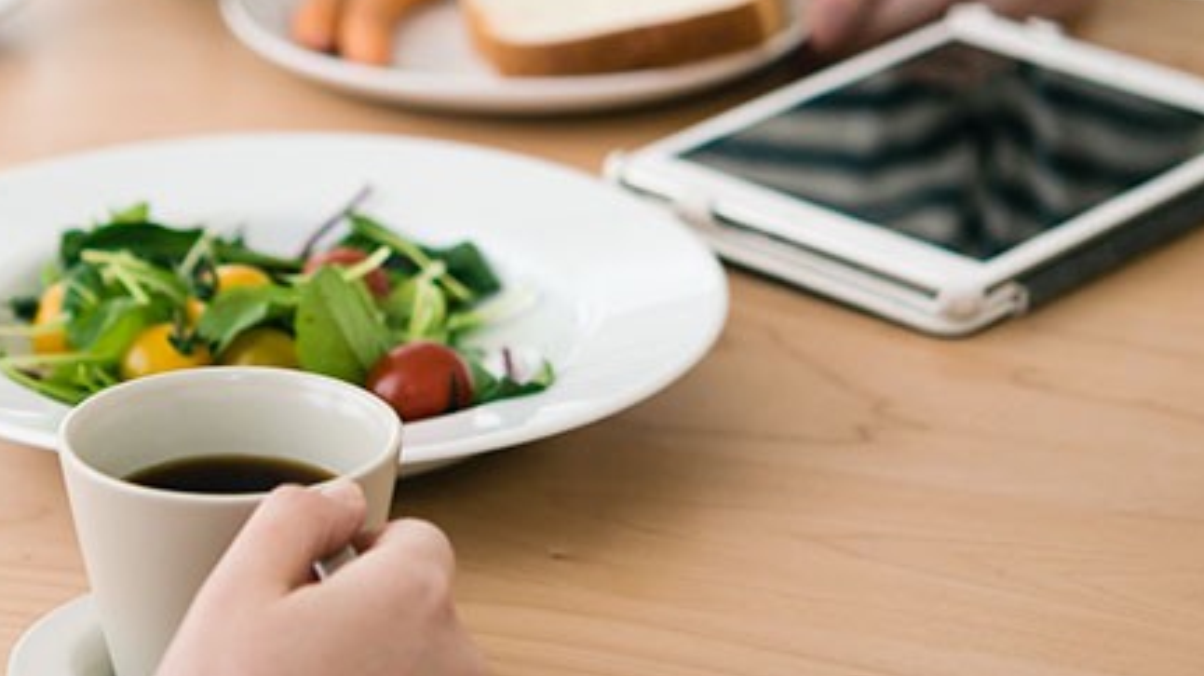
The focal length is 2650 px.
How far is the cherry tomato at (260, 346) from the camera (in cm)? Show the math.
Opposite edges: (220, 357), (301, 362)
Real size ≈ 2.6 cm
Apparent size = sqrt((301 - 220)^2 + (362 - 357)^2) = 81 px
Depth = focal length * real size / apparent size = 2650 * 2.6 / 81 = 85.1 cm
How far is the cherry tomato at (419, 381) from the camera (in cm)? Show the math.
Opposite edges: (364, 386), (474, 386)
Real size ≈ 3.4 cm
Apparent size = 474 - 364 = 110 px
Depth = focal length * real size / apparent size = 2650 * 3.4 / 110 = 81.9 cm
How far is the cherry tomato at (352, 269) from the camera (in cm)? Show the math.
Opposite edges: (305, 271), (389, 279)
Real size ≈ 2.9 cm
Apparent size = sqrt((389 - 305)^2 + (279 - 271)^2) = 84 px
Depth = focal length * real size / apparent size = 2650 * 2.9 / 84 = 91.5 cm
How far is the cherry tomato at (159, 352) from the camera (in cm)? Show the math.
Opposite edges: (122, 373), (204, 357)
Real size ≈ 2.7 cm
Apparent size = sqrt((204 - 122)^2 + (373 - 357)^2) = 84 px
Depth = focal length * real size / apparent size = 2650 * 2.7 / 84 = 85.2 cm
